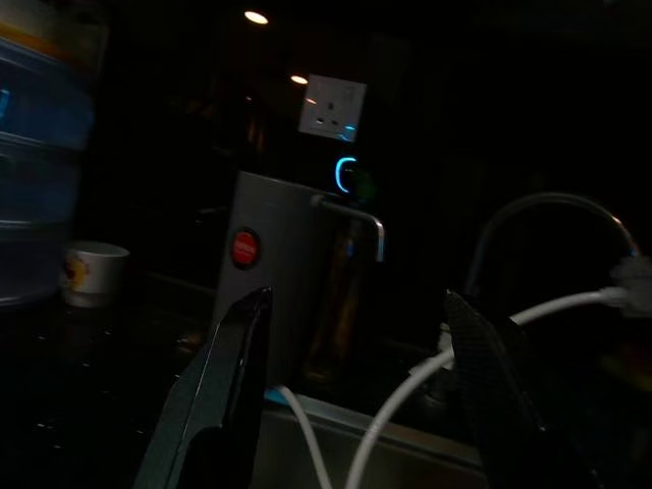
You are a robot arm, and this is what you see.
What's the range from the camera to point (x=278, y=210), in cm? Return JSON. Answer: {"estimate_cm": 44.5}
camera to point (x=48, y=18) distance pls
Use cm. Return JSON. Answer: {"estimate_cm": 48.9}
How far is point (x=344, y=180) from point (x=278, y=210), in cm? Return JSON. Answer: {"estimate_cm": 16.5}
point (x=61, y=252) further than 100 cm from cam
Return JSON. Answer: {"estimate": false}
